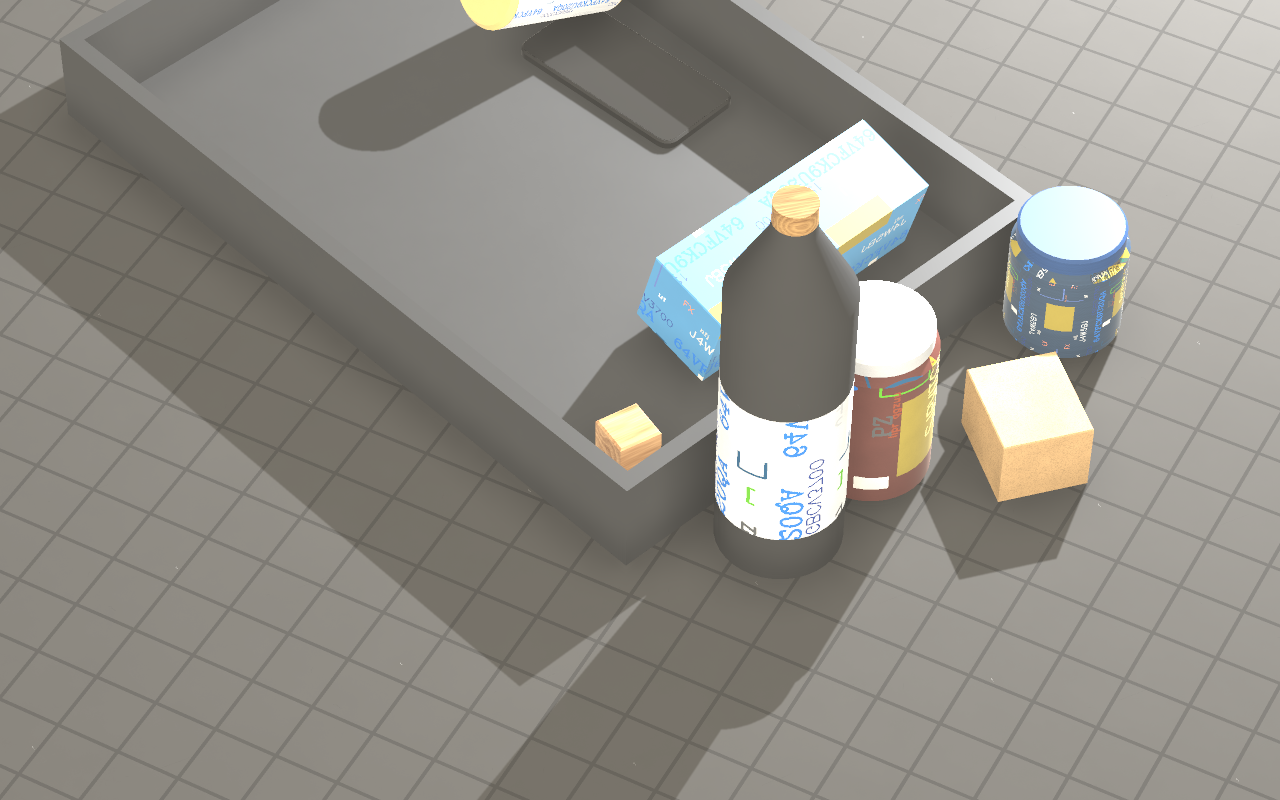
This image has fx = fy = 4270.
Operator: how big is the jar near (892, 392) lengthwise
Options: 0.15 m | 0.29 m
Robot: 0.15 m
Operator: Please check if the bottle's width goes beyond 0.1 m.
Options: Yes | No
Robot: No
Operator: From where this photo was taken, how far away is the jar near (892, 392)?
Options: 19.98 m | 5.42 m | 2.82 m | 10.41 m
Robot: 2.82 m
